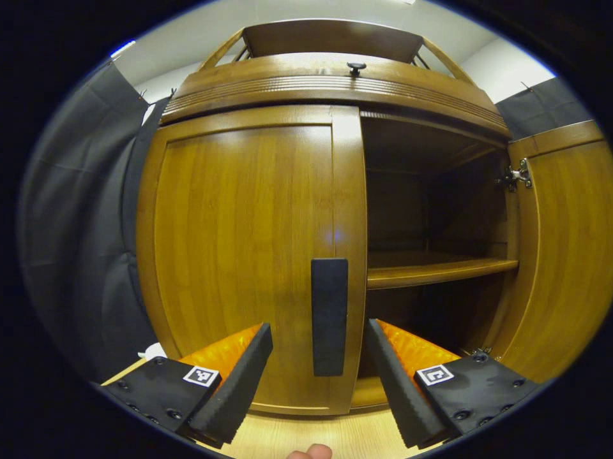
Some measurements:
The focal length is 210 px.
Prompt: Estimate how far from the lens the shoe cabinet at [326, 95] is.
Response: From where the picture was taken, the shoe cabinet at [326, 95] is about 19.8 centimeters away.

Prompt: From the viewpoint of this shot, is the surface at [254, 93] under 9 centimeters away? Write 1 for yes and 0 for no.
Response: 0

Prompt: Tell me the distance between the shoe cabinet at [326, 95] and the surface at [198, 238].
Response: The vector from the shoe cabinet at [326, 95] to the surface at [198, 238] has a length of 24.1 centimeters.

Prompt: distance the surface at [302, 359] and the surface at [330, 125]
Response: Straight-line distance, the surface at [302, 359] to the surface at [330, 125]: 31.4 centimeters.

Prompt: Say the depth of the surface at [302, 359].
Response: From where the picture was taken, the surface at [302, 359] is about 20.0 centimeters away.

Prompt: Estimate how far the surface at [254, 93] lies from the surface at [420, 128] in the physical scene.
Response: In the real scene, the surface at [420, 128] and the surface at [254, 93] are separated by 22.8 centimeters, point to point.

